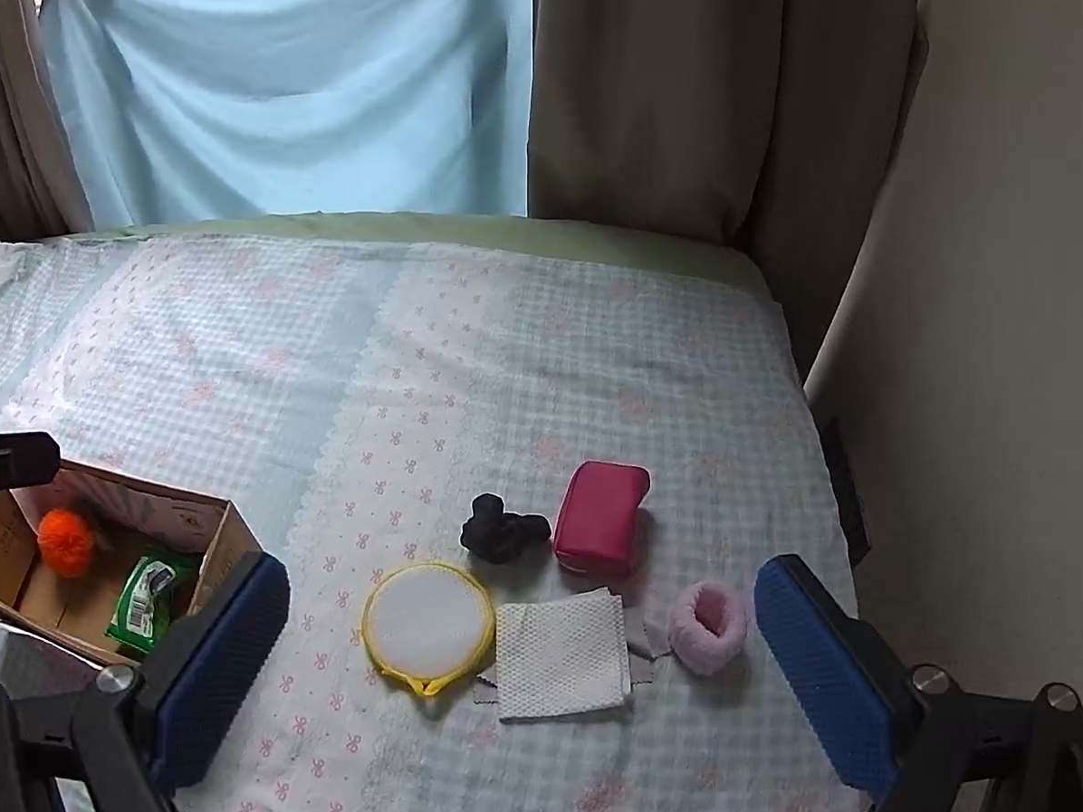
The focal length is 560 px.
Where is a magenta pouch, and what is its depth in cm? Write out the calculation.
Pixel: (599, 519)
Opposite edges: (589, 578), (610, 463)
Size in pixels = √((610 - 589)² + (578 - 463)²) = 117 px
True size ≈ 10.4 cm
Depth = focal length × true size / size in pixels = 560 × 10.4 / 117 = 49.8 cm
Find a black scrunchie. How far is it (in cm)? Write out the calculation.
Pixel: (503, 528)
Opposite edges: (468, 518), (533, 547)
Size in pixels = √((533 - 468)² + (547 - 518)²) = 71 px
True size ≈ 6.0 cm
Depth = focal length × true size / size in pixels = 560 × 6.0 / 71 = 47.3 cm
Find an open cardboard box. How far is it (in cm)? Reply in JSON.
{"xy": [227, 535], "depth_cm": 39.8}
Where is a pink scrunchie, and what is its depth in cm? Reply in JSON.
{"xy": [709, 627], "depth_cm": 40.2}
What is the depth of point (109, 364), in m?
0.67
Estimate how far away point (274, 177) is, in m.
1.11
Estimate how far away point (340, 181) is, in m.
1.11
